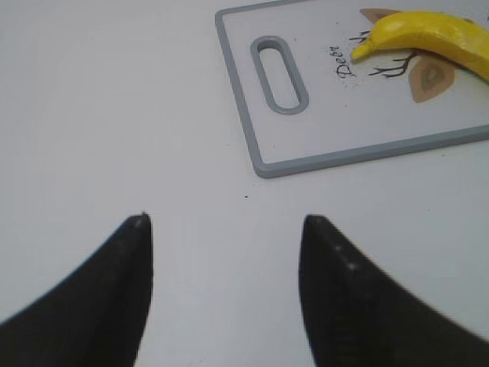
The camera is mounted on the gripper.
If I want the fingers aimed exactly at the banana at 453,38, how do I shift them without going forward?
a) left by 8.4 inches, then up by 0.0 inches
b) right by 8.4 inches, then up by 0.0 inches
b
how much further forward from the gripper tips to the banana at 453,38
a) 34.3 inches
b) 21.1 inches
c) 55.6 inches
d) 13.0 inches
d
